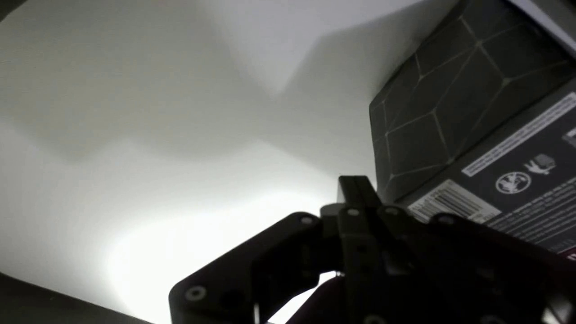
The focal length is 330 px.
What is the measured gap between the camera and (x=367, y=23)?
246mm

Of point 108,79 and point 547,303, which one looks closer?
point 547,303

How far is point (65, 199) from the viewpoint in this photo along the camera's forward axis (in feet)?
1.616

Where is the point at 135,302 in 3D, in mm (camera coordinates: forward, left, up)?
(708, 331, -298)

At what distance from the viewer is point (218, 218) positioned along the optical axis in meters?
0.447

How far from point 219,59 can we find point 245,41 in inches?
1.22

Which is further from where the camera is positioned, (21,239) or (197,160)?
(21,239)

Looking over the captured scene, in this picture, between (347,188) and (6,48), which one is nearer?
(347,188)

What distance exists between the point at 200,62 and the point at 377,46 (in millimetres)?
153

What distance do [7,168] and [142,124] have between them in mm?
269

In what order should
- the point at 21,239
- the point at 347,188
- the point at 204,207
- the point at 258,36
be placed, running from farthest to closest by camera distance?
the point at 21,239 > the point at 204,207 > the point at 258,36 > the point at 347,188

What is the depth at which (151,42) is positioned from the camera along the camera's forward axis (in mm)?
293

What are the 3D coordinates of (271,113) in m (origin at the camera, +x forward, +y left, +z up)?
(0.316, 0.017, 0.048)

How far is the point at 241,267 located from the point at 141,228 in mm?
466

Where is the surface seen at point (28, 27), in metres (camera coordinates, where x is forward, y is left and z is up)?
(0.309, 0.244, 0.127)

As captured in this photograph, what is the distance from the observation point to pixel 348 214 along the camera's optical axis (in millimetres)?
125

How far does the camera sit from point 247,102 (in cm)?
31.4

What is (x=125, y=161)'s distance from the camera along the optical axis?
1.341ft

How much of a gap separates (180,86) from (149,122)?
2.65 inches

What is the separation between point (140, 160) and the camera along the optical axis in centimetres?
40.2

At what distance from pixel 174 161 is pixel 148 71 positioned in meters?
0.115

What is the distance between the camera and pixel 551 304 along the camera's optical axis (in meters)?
0.091

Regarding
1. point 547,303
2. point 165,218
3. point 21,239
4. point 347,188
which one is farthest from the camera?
point 21,239
